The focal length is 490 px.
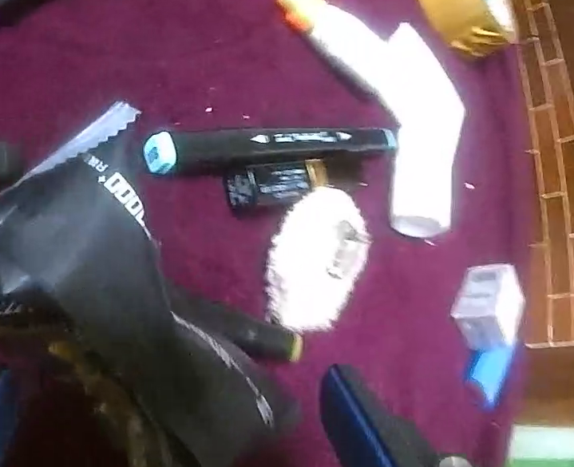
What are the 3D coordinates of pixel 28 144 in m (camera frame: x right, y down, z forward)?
(-0.083, -0.030, 0.142)

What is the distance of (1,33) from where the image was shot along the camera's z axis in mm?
139

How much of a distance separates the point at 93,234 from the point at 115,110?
7.6 cm

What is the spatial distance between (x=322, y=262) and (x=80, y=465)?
11.5 cm

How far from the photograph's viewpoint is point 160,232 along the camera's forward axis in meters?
0.172

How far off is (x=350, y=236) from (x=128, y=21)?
0.124 metres

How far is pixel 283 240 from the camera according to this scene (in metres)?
0.185

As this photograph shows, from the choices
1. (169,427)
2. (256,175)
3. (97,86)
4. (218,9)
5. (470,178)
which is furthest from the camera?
(470,178)

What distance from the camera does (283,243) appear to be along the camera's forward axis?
0.606ft

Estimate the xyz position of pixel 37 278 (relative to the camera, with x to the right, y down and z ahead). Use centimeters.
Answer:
(-5.1, 0.9, 9.2)

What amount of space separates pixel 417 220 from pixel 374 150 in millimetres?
43

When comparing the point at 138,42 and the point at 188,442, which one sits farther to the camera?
the point at 138,42

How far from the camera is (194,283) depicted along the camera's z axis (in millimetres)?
179

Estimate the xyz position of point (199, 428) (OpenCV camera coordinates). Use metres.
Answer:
(-0.021, 0.052, 0.121)

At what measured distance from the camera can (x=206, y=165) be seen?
0.579ft

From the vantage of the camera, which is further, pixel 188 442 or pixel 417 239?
pixel 417 239

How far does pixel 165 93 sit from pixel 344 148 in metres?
0.088

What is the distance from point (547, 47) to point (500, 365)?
0.980m

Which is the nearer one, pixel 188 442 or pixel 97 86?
pixel 188 442

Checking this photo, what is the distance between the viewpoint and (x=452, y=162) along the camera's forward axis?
340 millimetres

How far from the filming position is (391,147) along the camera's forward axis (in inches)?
10.27

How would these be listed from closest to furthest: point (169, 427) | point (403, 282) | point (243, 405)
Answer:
point (169, 427) → point (243, 405) → point (403, 282)

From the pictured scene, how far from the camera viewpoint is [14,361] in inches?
5.11
